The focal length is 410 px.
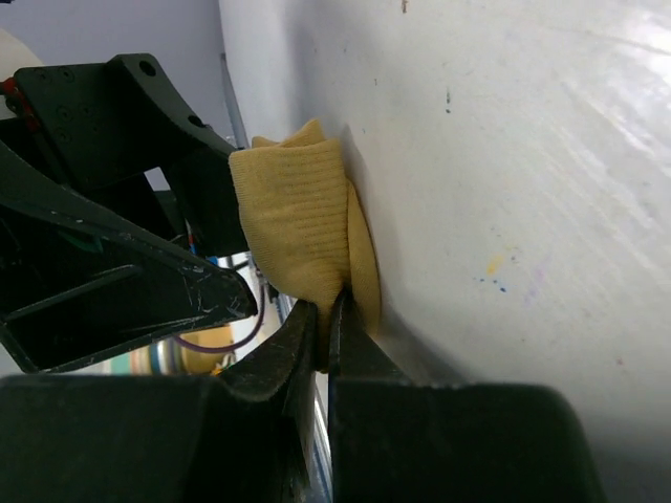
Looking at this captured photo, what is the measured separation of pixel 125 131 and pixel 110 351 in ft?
0.344

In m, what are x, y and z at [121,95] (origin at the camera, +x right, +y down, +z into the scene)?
(-0.102, -0.070, 0.186)

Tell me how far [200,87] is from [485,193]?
2.222 ft

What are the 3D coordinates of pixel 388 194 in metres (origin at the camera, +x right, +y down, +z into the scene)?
(0.012, -0.015, 0.109)

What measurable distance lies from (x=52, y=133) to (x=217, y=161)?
0.206 feet

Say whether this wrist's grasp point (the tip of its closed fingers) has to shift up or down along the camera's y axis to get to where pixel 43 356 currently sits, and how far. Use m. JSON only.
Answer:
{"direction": "down", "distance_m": 0.018}

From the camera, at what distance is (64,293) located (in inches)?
5.25

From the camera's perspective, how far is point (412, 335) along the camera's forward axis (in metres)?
0.112

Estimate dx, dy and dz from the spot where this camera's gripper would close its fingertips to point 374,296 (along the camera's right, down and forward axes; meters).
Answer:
(0.015, -0.004, -0.018)

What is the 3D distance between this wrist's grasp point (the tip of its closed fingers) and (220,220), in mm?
75

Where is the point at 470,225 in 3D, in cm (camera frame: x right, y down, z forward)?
(2.3, -0.4, 7.5)

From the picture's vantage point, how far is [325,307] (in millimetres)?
128

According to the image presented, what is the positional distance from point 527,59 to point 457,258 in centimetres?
3.9

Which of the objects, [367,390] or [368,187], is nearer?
[367,390]

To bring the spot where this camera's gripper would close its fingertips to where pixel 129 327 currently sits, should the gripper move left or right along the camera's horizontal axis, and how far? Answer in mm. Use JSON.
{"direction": "left", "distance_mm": 67}

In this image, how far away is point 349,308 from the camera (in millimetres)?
124

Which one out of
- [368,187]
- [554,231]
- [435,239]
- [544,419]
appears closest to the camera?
[544,419]

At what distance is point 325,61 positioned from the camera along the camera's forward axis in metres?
0.137

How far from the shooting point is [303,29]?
0.155m

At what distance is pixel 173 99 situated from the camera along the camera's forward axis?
0.188m

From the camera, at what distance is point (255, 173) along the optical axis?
13.1 centimetres

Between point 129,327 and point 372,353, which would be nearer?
point 372,353

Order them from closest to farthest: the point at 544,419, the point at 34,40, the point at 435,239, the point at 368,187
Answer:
the point at 544,419
the point at 435,239
the point at 368,187
the point at 34,40

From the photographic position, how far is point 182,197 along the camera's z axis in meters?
0.195

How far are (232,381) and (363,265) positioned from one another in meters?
0.067

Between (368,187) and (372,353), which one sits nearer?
(372,353)
